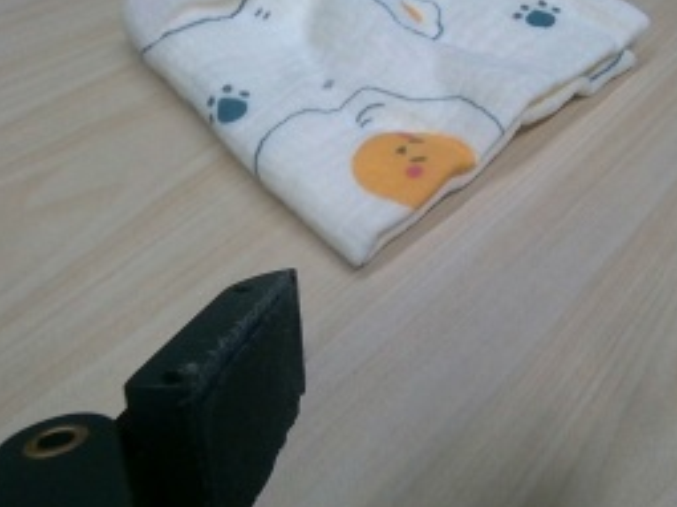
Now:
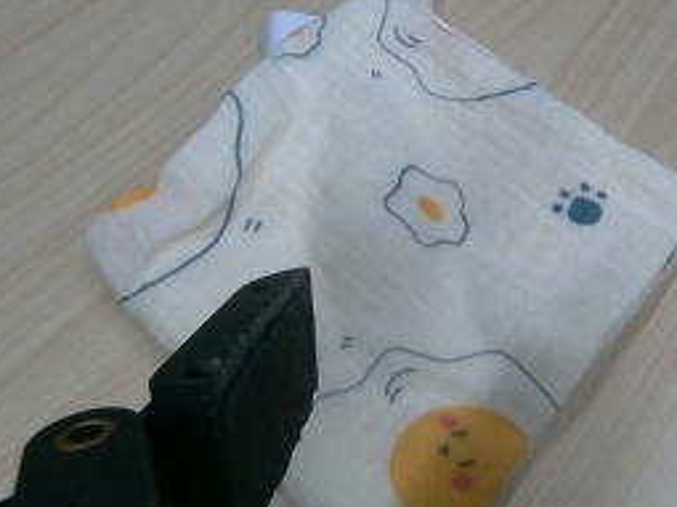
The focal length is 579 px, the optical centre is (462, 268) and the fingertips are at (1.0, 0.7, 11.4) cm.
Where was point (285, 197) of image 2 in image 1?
out of view
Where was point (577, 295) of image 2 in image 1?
[528, 65]
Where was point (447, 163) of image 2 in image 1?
out of view
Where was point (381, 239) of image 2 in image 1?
[367, 15]
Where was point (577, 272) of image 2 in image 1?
[530, 53]
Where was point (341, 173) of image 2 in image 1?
out of view
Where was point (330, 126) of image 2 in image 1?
out of view
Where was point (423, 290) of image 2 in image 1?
[398, 50]
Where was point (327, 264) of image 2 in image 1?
[319, 36]
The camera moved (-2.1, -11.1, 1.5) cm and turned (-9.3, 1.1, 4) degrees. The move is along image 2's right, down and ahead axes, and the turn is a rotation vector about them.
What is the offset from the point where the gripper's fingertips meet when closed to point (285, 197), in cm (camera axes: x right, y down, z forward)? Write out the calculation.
Match in image 1: out of view, so can't triangulate
Depth ≈ 18.2 cm
Right of the camera = (x - centre x) × depth / focal length = (285 - 462) × 18.2 / 579 = -5.6 cm
Down from the camera = (y - centre y) × depth / focal length = (197 - 268) × 18.2 / 579 = -2.2 cm
Offset = (right, down, depth) - fingertips = (-5.6, -2.2, 18.2) - (1.0, 0.7, 11.4) = (-6.6, -2.9, 6.8) cm
Between the fingers? no
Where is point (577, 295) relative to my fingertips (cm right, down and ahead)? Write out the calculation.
Match in image 1: (528, 65)
Lens distortion: small
Corrected for the turn = (528, 65) rotated by (9.3, -1.1, -4) degrees = (502, -52)
Disparity in y = -52 - 295 = -347 px
Pixels from centre = -52 - 268 = -320 px
Depth = (focal length × move down - pixels from centre × move ahead) / disparity = (579 × (-11.1) - (-320) × 1.5) / (-347) = (-6426.9 - (-480)) / (-347) = -5946.9 / (-347) = 17.1 cm
Right of the camera = (x - centre x) × depth / focal length = (577 - 462) × 17.1 / 579 = 3.4 cm
Down from the camera = (y - centre y) × depth / focal length = (295 - 268) × 17.1 / 579 = 0.8 cm
Offset = (right, down, depth) - fingertips = (3.4, 0.8, 17.1) - (1.0, 0.7, 11.4) = (2.4, 0.1, 5.7) cm
Between the fingers? no
